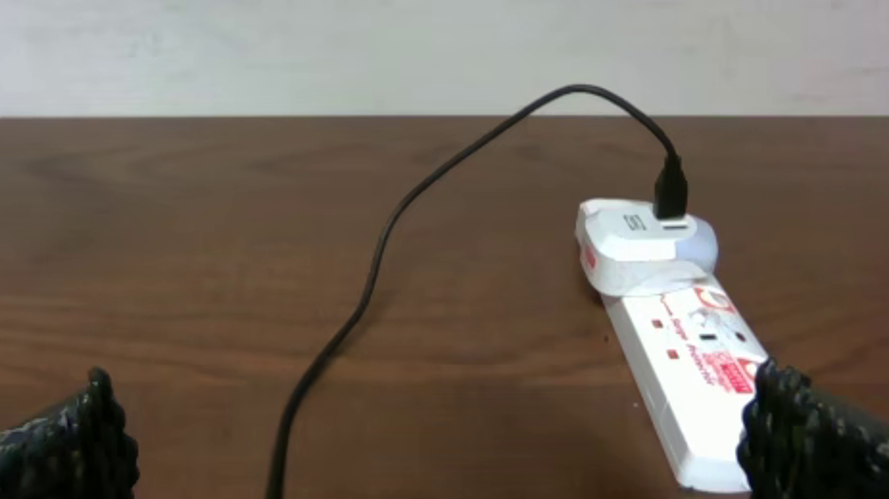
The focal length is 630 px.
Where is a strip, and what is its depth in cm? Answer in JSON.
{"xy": [692, 361], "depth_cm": 30.0}
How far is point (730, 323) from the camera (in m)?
0.32
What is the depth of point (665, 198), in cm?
34.2
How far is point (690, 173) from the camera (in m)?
0.52
